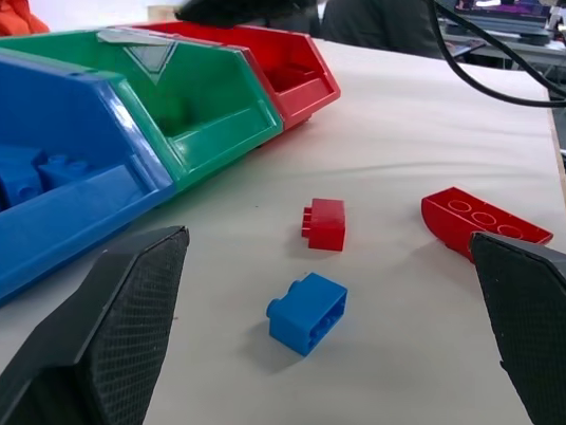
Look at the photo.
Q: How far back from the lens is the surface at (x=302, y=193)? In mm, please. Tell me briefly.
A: The camera is separated from the surface at (x=302, y=193) by 284 mm.
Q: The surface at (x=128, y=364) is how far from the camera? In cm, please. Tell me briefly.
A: In this image, the depth of the surface at (x=128, y=364) is roughly 6.8 cm.
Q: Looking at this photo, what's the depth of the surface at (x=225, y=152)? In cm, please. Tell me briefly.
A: The distance from the camera to the surface at (x=225, y=152) is 26.2 cm.
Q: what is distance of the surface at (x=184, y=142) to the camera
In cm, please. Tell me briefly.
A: The surface at (x=184, y=142) has a depth from the camera of 24.0 cm.
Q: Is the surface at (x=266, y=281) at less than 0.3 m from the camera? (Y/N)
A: Y
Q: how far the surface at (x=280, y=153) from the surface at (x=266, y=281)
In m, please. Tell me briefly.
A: Straight-line distance, the surface at (x=280, y=153) to the surface at (x=266, y=281): 0.162 m.
